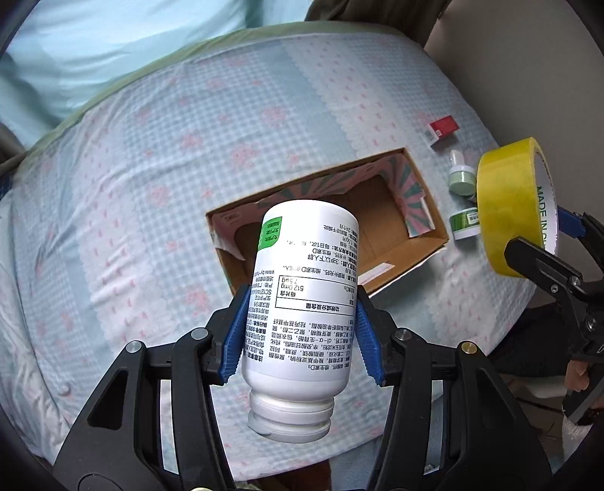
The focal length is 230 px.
From the viewpoint of this photo, the point at x=140, y=302 is 31.9 cm away.
A string stretched from the point at x=181, y=130 to the point at x=315, y=87 would measure 29.4 cm.
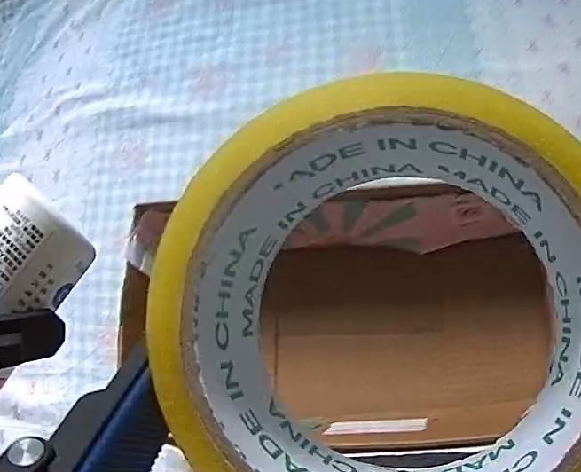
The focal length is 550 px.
From the viewpoint of this photo, the point at x=559, y=416 is 9.2 cm away.
A string stretched from the point at x=279, y=177 to the point at x=562, y=51 would measure 45.6 cm.
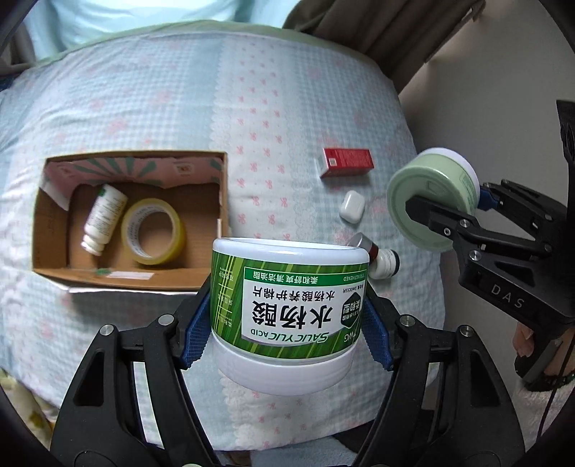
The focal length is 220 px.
From the viewpoint of this photo, the point at x=332, y=68 is 48.4 cm away.
A string stretched from the point at x=332, y=68 to the point at x=416, y=178 would measure 52.5 cm.
